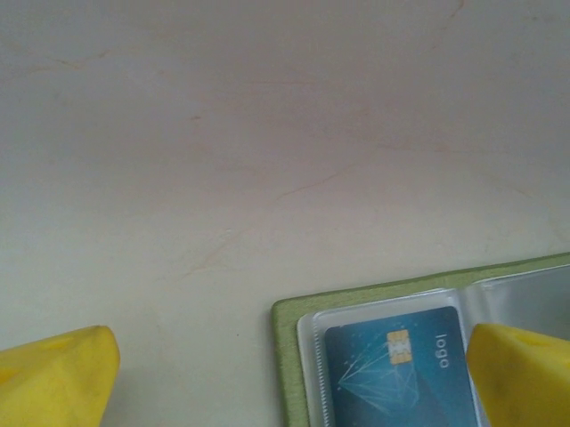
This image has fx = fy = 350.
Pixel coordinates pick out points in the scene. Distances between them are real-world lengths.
> I'd like to know the distance between the spot at <452, 162> and the spot at <297, 194>.
The spot at <452, 162> and the spot at <297, 194> sit about 2.9 inches from each other.
> What's the distance to the spot at <26, 147> from the camera position?
The distance from the camera to the spot at <26, 147> is 4.8 inches.
> Check if the spot at <541, 385> is closer to camera than the spot at <452, 162>. True or false?
True
